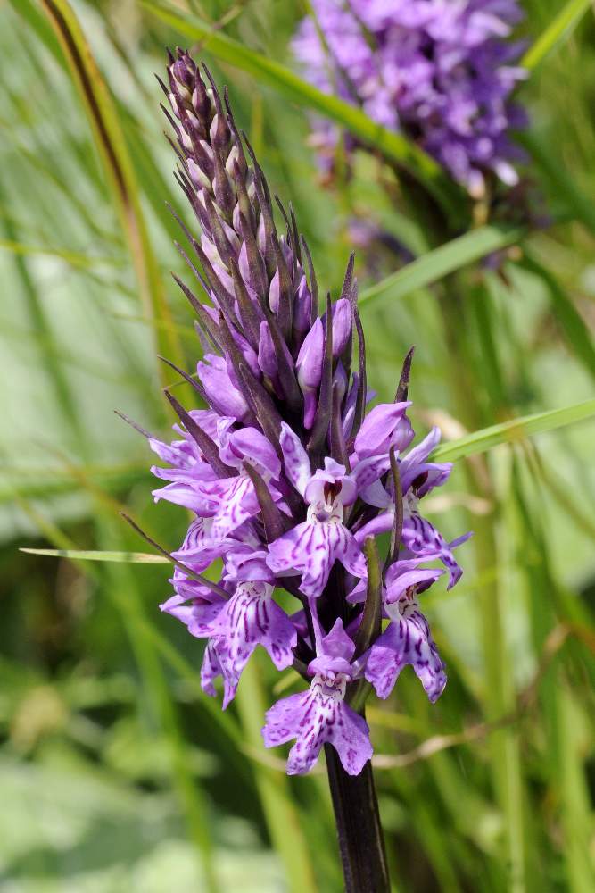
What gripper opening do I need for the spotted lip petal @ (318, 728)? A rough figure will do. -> 11 mm
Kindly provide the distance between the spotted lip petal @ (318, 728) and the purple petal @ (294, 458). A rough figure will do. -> 27 mm
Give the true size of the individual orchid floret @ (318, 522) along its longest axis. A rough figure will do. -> 17 mm
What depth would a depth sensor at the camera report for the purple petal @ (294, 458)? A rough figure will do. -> 140 mm
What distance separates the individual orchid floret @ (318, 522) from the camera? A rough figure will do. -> 140 mm
